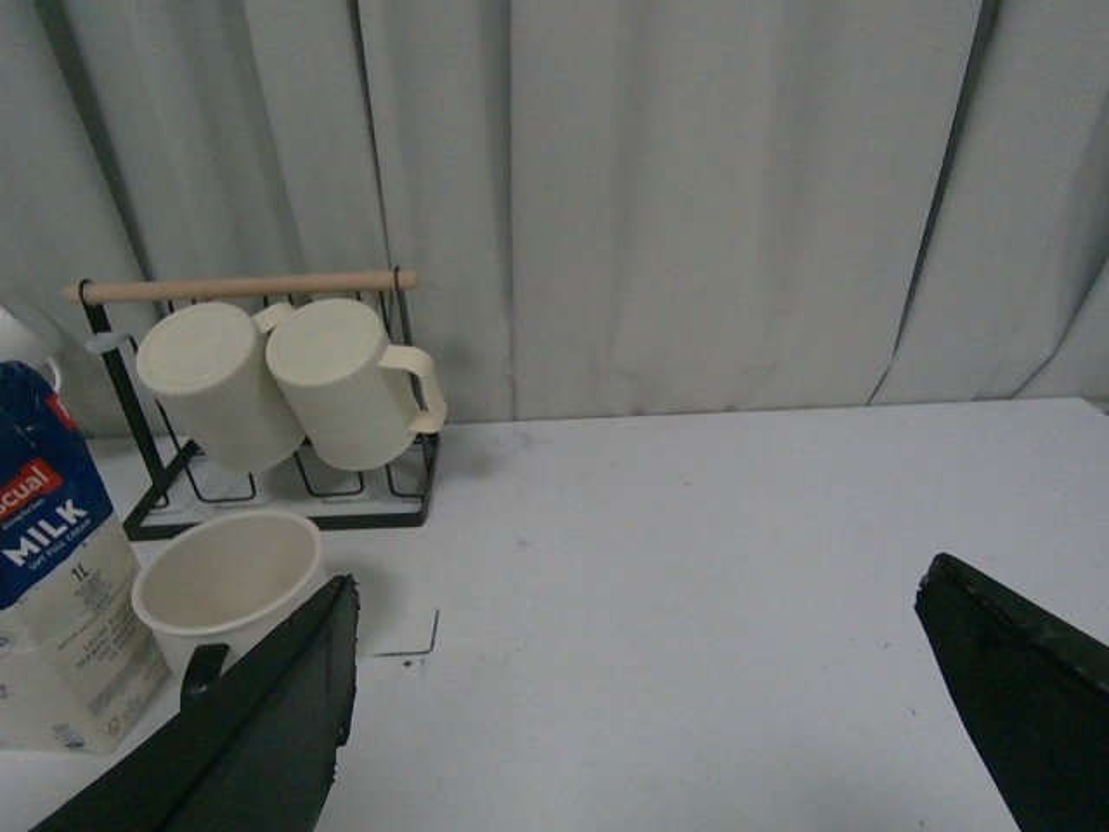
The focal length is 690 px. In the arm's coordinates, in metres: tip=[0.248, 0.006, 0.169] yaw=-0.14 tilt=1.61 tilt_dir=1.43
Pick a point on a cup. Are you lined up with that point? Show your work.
Cup: pixel (227, 586)
Going straight down, the gripper lands: below the image
Error right in the image ≈ -0.209 m
Error up in the image ≈ 0.236 m
Image right, in the arm's axes = (cos(yaw), sin(yaw)) = (cos(-0.14), sin(-0.14)) = (0.990, -0.140)
Image up, in the arm's axes = (-sin(yaw), cos(yaw)) = (0.140, 0.990)
Move = error right × image right + error up × image up = -0.209 × (0.990, -0.140) + 0.236 × (0.140, 0.990) = (-0.174, 0.263) m
Target = tip + move = (0.248, 0.006) + (-0.174, 0.263) = (0.074, 0.269) m
Distance to move = √((-0.174)² + 0.263²) = 0.315 m
Lined up (within 0.02 m)? 0.315 ≥ 0.02, so no
